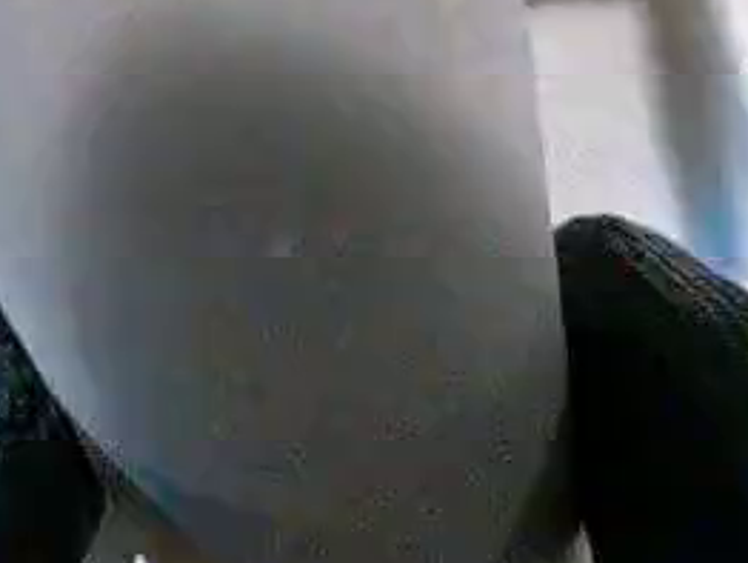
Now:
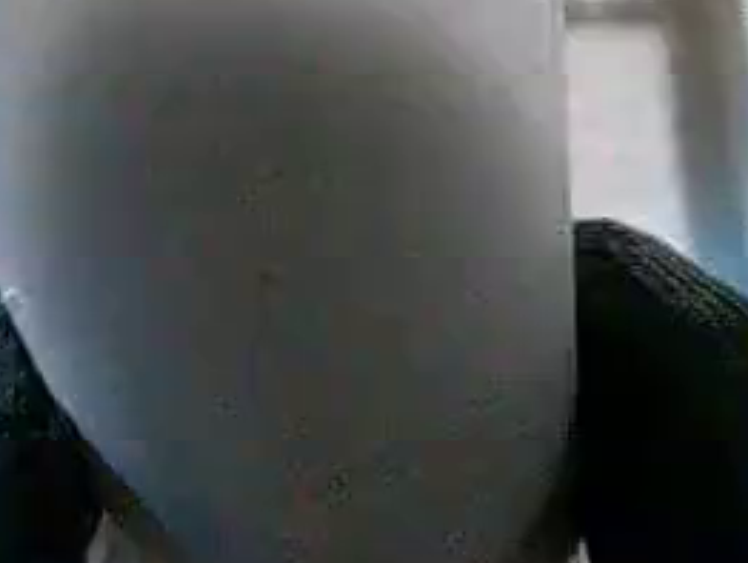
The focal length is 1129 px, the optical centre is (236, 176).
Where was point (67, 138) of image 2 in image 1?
moved
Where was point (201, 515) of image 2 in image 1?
on the gripper
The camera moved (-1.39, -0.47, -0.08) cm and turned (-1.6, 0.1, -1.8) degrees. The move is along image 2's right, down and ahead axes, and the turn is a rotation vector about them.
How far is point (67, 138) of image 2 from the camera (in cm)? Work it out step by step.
Match in image 1: it moved, so can't triangulate
Estimated depth ≈ 6.5 cm
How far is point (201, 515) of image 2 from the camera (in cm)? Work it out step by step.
Match in image 1: it moves with the camera, so can't triangulate
Estimated depth ≈ 8.3 cm
